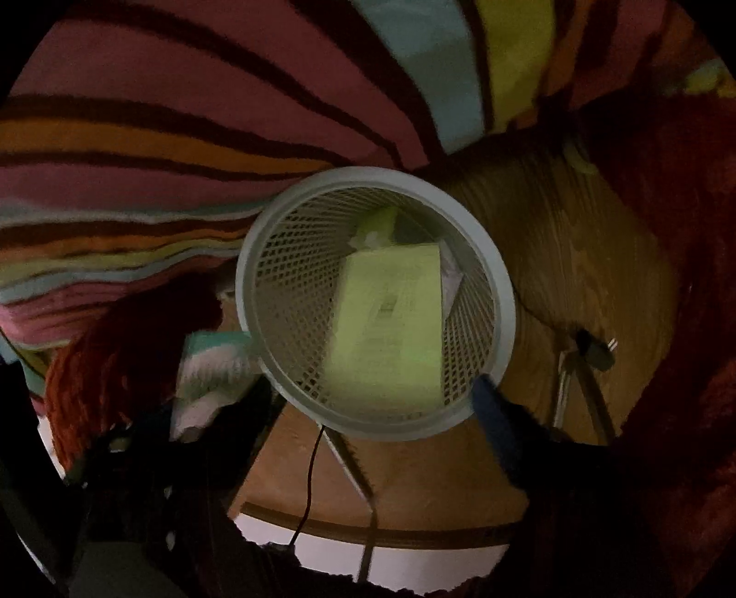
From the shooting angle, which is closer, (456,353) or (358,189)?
(358,189)

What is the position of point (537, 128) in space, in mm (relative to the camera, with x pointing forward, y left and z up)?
(307, -242, 256)

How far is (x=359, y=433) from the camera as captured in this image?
0.268 m

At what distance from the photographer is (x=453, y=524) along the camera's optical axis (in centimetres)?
62.8

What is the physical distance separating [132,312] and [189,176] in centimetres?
26.2

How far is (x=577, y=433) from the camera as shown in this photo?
41.3 centimetres

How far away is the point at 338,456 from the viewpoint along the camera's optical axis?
2.030 ft

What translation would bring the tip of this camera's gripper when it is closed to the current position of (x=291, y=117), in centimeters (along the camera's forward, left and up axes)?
(-2.8, 3.7, 11.8)

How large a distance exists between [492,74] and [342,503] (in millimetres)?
979

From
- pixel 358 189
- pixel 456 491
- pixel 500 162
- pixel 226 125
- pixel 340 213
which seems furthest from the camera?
pixel 456 491

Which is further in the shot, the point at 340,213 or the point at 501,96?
the point at 340,213

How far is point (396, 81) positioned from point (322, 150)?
0.205 feet

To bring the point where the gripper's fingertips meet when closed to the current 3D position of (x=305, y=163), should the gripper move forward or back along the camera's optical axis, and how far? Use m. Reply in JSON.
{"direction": "forward", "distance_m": 0.026}

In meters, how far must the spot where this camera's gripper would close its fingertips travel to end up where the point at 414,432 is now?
0.155

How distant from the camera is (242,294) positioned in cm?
25.2

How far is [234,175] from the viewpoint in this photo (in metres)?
0.130

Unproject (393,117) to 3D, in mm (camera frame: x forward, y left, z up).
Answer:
(128, -10, 98)

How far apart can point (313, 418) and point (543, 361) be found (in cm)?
38.6

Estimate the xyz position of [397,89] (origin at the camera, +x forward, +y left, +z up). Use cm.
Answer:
(10.3, -1.1, 9.7)

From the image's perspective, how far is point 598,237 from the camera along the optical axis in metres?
0.328

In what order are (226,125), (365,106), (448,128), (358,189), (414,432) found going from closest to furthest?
(226,125), (365,106), (448,128), (358,189), (414,432)

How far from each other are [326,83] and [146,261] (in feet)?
0.671

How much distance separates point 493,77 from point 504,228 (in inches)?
12.09

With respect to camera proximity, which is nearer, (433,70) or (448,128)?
(433,70)

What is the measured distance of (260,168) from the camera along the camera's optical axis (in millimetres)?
135

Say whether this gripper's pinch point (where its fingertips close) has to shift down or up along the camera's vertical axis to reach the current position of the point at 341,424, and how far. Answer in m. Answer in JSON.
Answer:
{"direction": "down", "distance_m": 0.092}

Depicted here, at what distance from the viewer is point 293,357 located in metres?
0.306
